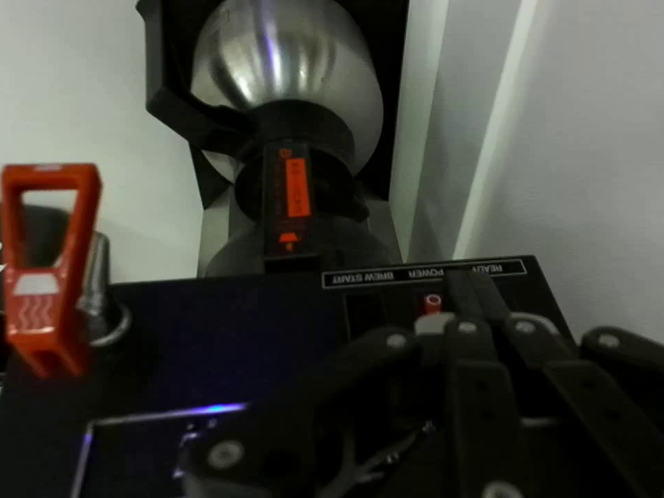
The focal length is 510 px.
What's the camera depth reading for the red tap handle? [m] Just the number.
0.145
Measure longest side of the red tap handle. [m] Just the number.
0.065
